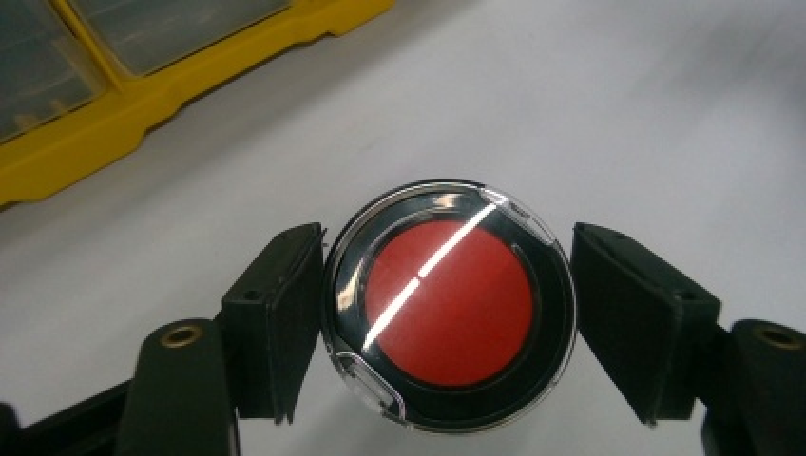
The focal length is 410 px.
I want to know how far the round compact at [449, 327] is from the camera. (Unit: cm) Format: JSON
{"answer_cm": 8}

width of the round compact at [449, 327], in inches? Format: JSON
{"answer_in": 2}

